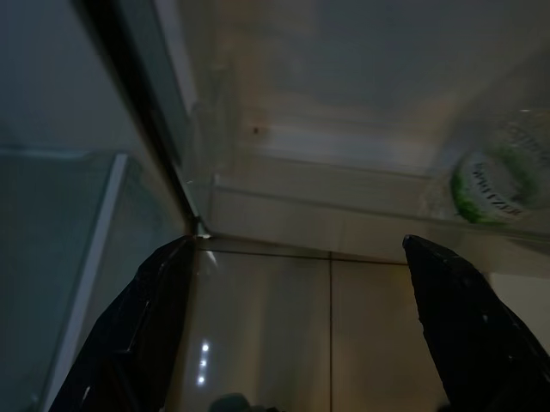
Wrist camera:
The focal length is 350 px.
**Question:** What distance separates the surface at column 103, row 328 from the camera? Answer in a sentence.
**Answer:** The surface at column 103, row 328 is at a depth of 7.0 centimetres.

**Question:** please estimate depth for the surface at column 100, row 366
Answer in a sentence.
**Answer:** Seen from the camera, the surface at column 100, row 366 lies at a depth of 6.3 centimetres.

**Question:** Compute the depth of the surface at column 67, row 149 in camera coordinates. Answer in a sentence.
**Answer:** From where the picture was taken, the surface at column 67, row 149 is about 27.3 centimetres away.

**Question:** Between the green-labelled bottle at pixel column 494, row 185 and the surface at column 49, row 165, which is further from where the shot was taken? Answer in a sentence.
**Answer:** Ranking the surface at column 49, row 165 and the green-labelled bottle at pixel column 494, row 185 by depth, the farther comes out as the surface at column 49, row 165.

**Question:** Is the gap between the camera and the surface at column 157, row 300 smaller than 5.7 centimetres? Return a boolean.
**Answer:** False

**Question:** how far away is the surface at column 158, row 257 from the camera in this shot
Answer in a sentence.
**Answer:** The depth at the surface at column 158, row 257 is 8.8 centimetres.

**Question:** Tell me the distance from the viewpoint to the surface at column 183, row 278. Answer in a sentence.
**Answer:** The estimated depth of the surface at column 183, row 278 from the camera is 9.7 centimetres.

